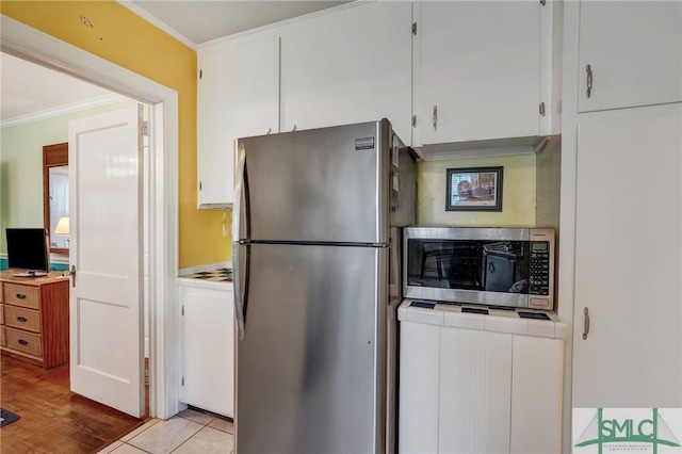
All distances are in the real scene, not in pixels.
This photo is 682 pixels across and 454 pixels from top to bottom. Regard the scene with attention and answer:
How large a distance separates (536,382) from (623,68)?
1185mm

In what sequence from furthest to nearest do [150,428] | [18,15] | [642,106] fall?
[150,428] > [18,15] > [642,106]

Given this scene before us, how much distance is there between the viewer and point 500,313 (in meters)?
1.28

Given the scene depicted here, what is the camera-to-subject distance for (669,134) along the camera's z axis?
1.08 m

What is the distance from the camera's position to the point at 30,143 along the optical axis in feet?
11.5

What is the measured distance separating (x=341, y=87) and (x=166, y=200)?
4.16ft

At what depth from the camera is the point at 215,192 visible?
2072 millimetres

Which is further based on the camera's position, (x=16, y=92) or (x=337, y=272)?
(x=16, y=92)

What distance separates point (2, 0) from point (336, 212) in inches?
62.8

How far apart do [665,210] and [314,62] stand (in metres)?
1.67

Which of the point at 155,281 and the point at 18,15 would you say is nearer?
the point at 18,15

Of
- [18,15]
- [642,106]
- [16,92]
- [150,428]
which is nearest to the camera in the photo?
[642,106]

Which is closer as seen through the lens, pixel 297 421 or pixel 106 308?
pixel 297 421

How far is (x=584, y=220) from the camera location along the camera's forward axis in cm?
117

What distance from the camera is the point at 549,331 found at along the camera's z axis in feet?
3.80

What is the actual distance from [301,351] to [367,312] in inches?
13.4

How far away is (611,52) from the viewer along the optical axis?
1143 mm

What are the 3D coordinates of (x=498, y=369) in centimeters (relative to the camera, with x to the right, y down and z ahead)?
(61, 55, 122)

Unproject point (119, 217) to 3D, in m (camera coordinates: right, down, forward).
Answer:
(-1.43, -0.06, 2.03)

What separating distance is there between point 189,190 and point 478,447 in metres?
2.12

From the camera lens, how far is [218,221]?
240 centimetres

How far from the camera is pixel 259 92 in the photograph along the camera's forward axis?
1.90 metres

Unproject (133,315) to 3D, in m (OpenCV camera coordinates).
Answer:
(-1.31, 0.56, 1.98)
